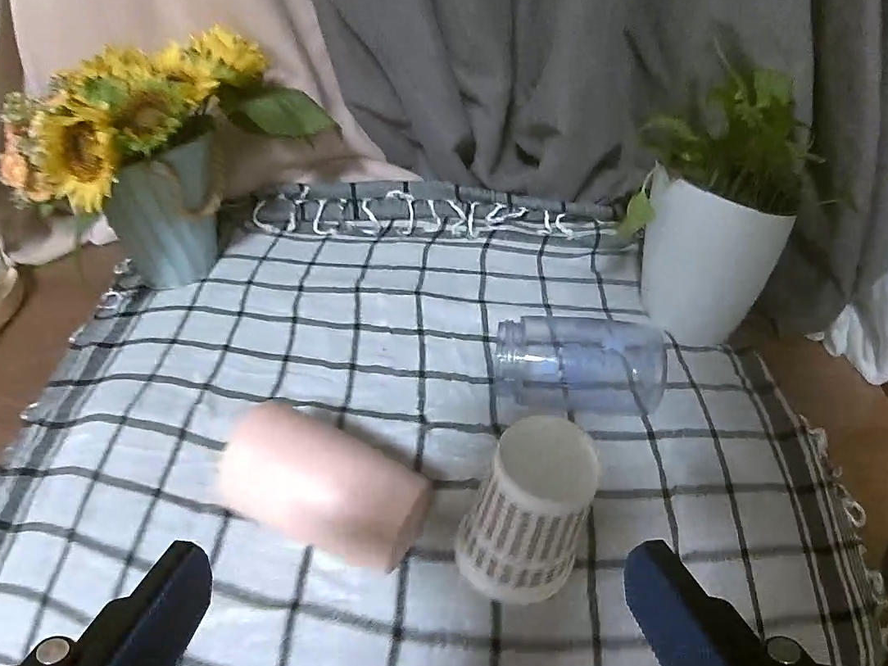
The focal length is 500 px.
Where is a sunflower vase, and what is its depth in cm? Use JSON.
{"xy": [160, 231], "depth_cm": 43.9}
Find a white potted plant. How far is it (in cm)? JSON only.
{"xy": [710, 273], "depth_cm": 36.8}
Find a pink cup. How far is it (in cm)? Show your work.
Position in the image: (322, 492)
Edge pixels: (298, 541), (348, 435)
Span in pixels = √((348 - 298)² + (541 - 435)²) = 117 px
Physical span ≈ 6.5 cm
Distance = focal length · physical span / span in pixels = 500 · 6.5 / 117 = 27.8 cm
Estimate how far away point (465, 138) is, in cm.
49.5
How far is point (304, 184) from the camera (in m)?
0.55
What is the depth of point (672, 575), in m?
0.09
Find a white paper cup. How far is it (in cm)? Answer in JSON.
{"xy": [529, 509], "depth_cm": 21.4}
